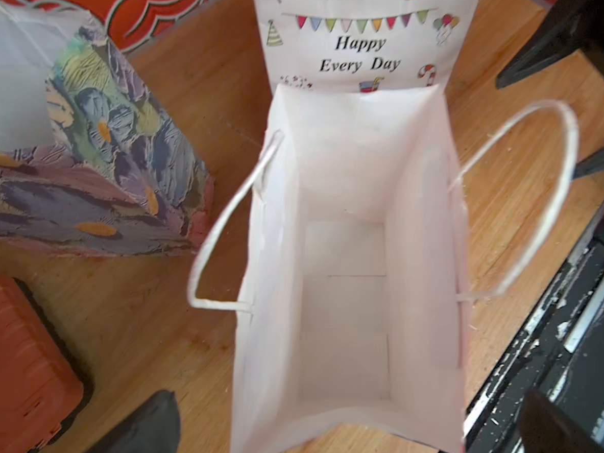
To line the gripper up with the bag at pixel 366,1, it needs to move 0.018 metres to the right.
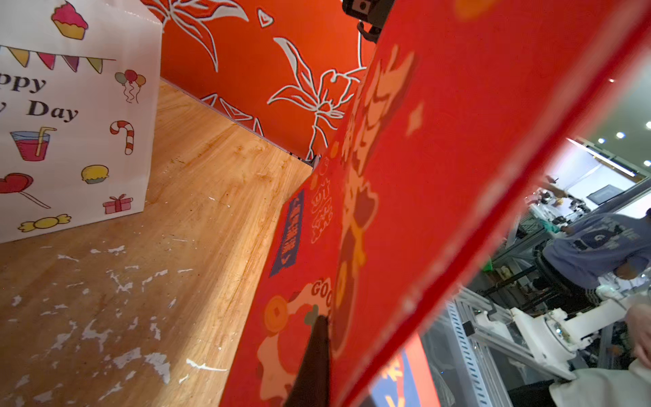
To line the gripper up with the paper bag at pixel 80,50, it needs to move 0.223 metres to the left.
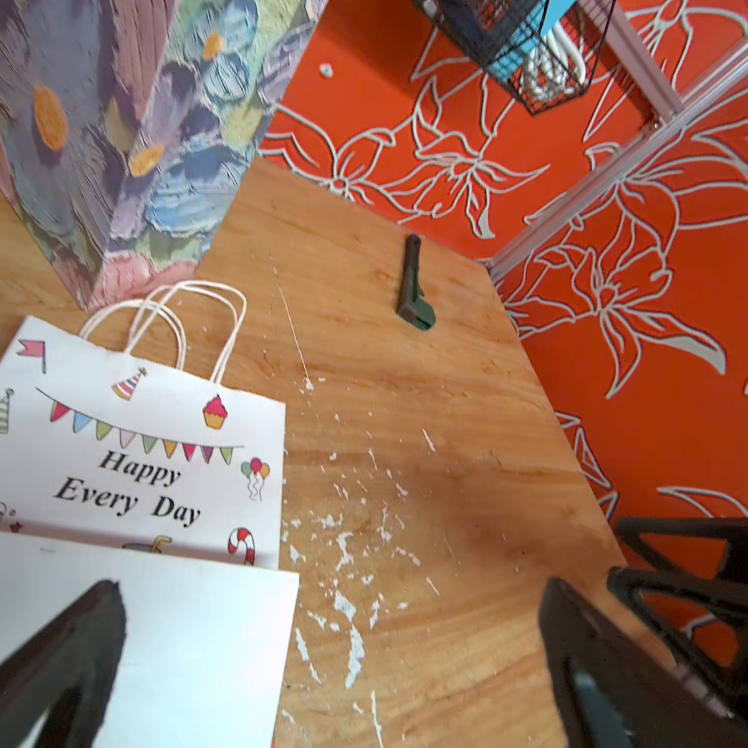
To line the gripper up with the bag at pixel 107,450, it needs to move 0.149 metres to the left.
